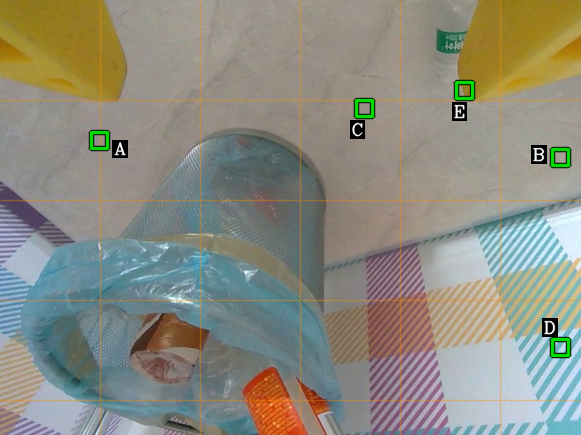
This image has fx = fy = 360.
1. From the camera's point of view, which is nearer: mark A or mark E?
mark E
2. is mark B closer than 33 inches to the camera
yes
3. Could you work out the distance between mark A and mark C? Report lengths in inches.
14.4
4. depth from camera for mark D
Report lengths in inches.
14.6
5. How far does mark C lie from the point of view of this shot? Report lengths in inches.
16.5
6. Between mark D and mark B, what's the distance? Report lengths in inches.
8.7
